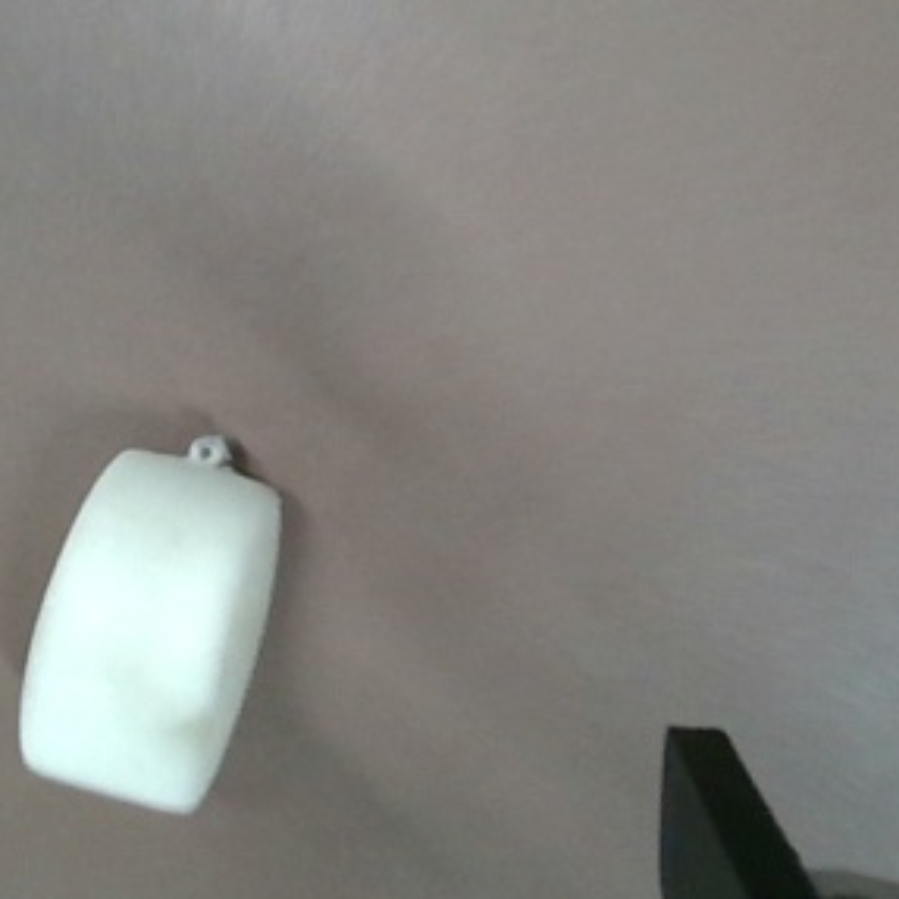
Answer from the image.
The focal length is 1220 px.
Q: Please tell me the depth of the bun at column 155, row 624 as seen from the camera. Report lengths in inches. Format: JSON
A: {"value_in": 8.0}
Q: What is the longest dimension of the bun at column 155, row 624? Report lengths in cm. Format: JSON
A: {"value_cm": 6.8}
